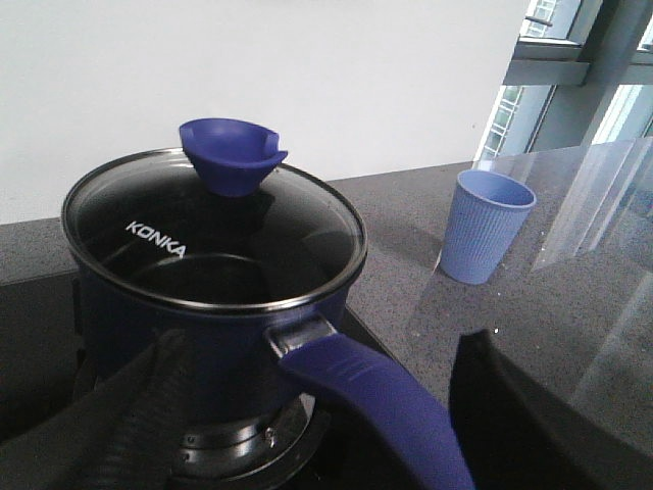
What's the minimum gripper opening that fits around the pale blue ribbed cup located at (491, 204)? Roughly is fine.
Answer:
That'd be about 0.07 m.
